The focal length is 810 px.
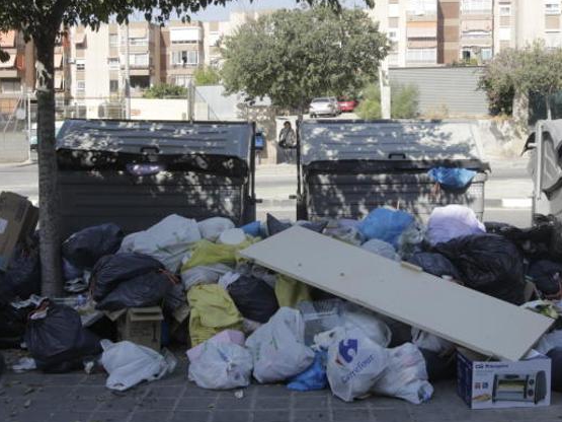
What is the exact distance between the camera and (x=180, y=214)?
690cm

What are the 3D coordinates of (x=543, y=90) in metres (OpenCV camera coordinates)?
(11.28, -5.16, 34.04)

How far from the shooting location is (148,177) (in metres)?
6.92

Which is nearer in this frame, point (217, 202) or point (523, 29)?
point (217, 202)

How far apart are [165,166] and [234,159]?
593mm

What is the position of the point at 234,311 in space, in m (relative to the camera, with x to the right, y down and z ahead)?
(-0.28, 0.61, 4.94)

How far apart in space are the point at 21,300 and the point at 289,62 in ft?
94.4

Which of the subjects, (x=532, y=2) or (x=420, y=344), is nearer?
(x=420, y=344)

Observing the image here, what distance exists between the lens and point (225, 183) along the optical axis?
690 centimetres

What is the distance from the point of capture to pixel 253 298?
4.99 m

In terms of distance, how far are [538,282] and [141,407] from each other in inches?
114

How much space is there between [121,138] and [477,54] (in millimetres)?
69571

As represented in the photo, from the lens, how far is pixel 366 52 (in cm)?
3407

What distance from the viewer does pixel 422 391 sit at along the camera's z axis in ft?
13.6

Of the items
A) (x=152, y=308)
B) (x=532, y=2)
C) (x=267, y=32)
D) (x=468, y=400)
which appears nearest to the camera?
(x=468, y=400)

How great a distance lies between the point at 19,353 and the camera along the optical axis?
201 inches

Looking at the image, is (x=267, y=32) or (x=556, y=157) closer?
(x=556, y=157)

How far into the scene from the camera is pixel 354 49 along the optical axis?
33539mm

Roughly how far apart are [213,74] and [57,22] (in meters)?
57.3

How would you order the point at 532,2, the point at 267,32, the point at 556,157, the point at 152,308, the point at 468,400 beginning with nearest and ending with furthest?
the point at 468,400, the point at 152,308, the point at 556,157, the point at 267,32, the point at 532,2

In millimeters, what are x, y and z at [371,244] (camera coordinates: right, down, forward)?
(628, 236, 5593)

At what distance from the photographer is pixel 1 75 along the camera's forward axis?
2787 inches

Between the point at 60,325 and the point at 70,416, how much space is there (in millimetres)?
849
